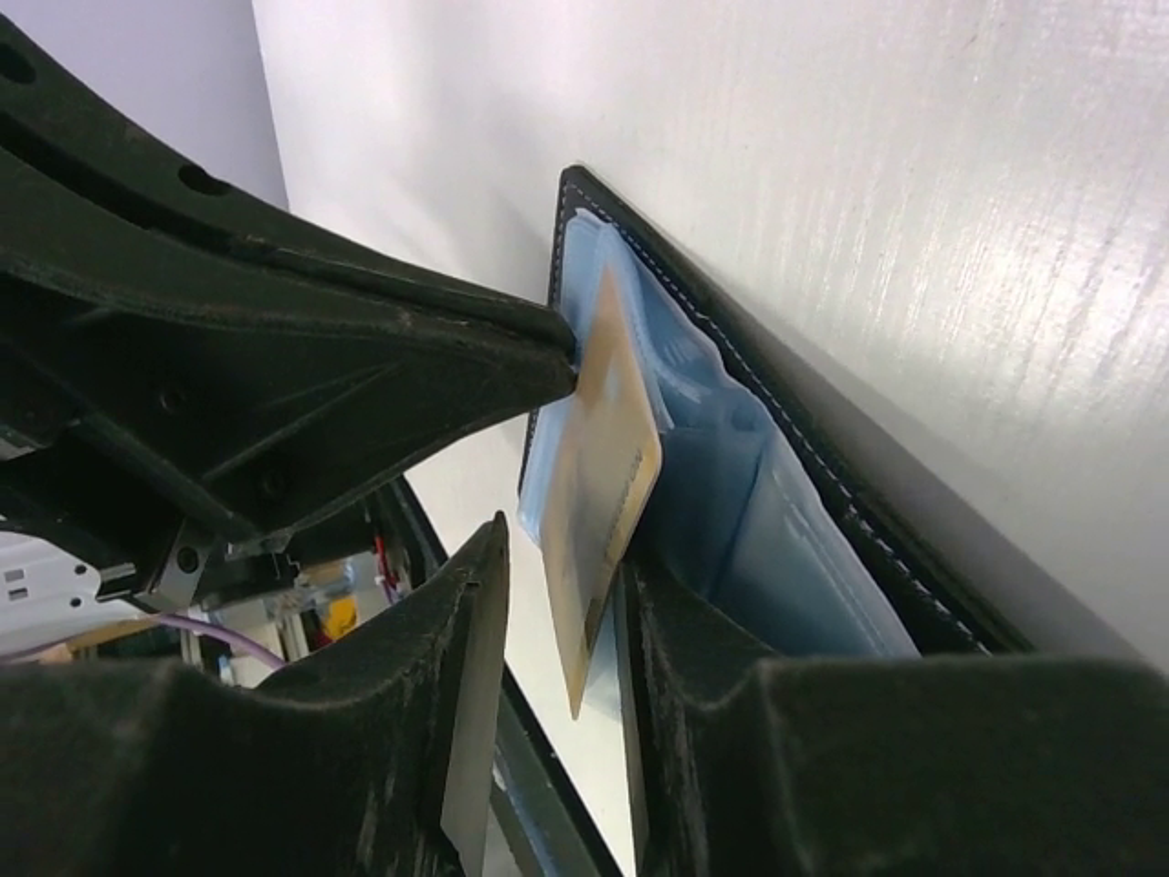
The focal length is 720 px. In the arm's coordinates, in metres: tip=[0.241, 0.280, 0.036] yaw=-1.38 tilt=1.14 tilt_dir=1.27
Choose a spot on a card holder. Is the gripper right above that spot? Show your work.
Card holder: at (760, 519)
Where the gripper would land: (573, 533)
Error right in the image ≈ 0.047 m
Error up in the image ≈ 0.025 m
Image right, in the arm's axes = (cos(yaw), sin(yaw)) = (cos(-1.38), sin(-1.38)) = (0.190, -0.982)
Image up, in the arm's axes = (-sin(yaw), cos(yaw)) = (0.982, 0.190)
Move = error right × image right + error up × image up = 0.047 × (0.190, -0.982) + 0.025 × (0.982, 0.190) = (0.033, -0.041) m
Target = tip + move = (0.241, 0.280) + (0.033, -0.041) = (0.274, 0.239) m
Distance to move = √(0.033² + (-0.041)²) = 0.053 m
Lined up (within 0.02 m)? 0.053 ≥ 0.02, so no
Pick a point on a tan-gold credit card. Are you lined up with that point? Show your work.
Tan-gold credit card: at (607, 466)
Where the gripper would land: (573, 533)
Error right in the image ≈ 0.013 m
Error up in the image ≈ 0.022 m
Image right, in the arm's axes = (cos(yaw), sin(yaw)) = (cos(-1.38), sin(-1.38)) = (0.190, -0.982)
Image up, in the arm's axes = (-sin(yaw), cos(yaw)) = (0.982, 0.190)
Move = error right × image right + error up × image up = 0.013 × (0.190, -0.982) + 0.022 × (0.982, 0.190) = (0.024, -0.009) m
Target = tip + move = (0.241, 0.280) + (0.024, -0.009) = (0.265, 0.271) m
Distance to move = √(0.024² + (-0.009)²) = 0.026 m
Lined up (within 0.02 m)? 0.026 ≥ 0.02, so no
